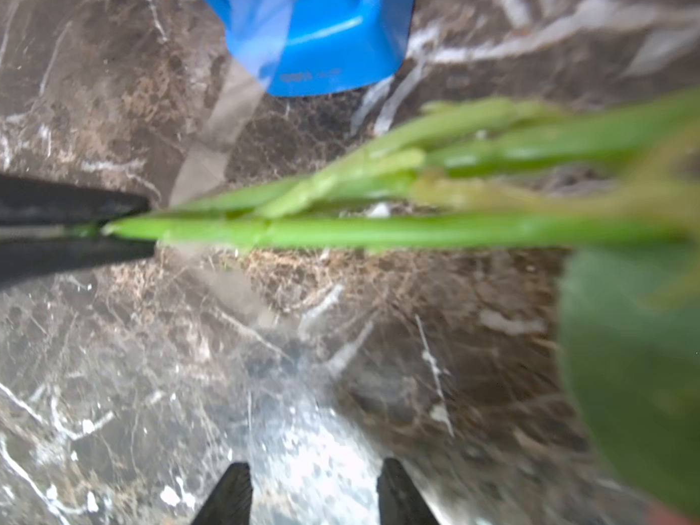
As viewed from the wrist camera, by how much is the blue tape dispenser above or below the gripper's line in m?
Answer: 0.102 m up.
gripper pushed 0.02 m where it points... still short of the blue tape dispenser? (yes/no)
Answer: Yes.
